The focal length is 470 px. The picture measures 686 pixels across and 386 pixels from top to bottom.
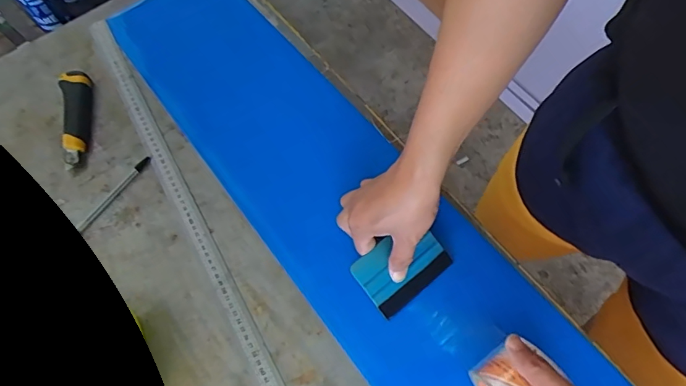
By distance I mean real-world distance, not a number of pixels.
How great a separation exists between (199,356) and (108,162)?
29.0 cm

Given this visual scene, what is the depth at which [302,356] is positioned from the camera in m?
0.49

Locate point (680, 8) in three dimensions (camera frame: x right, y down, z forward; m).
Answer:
(0.189, -0.103, 0.265)

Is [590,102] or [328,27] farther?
[328,27]

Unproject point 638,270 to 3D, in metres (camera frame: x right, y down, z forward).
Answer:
(0.278, 0.073, 0.444)

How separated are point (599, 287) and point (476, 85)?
3.384 feet

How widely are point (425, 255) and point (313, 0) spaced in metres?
1.47

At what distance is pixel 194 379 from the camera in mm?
496

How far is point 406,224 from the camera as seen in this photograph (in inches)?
17.75

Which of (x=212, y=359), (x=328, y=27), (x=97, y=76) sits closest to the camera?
(x=212, y=359)

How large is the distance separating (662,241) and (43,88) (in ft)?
2.56

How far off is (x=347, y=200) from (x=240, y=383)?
0.725 ft

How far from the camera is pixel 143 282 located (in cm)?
54.4

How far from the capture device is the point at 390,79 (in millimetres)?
1550

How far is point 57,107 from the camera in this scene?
66.7 centimetres

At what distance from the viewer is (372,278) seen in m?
0.50

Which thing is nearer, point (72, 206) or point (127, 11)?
point (72, 206)

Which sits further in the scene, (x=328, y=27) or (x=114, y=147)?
(x=328, y=27)

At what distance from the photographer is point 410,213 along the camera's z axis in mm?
442

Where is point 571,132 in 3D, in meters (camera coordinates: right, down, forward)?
(0.215, -0.057, 0.444)

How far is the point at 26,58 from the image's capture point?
2.355ft

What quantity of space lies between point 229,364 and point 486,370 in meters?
0.26

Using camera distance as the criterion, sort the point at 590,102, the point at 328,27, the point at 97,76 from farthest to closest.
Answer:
the point at 328,27 → the point at 97,76 → the point at 590,102
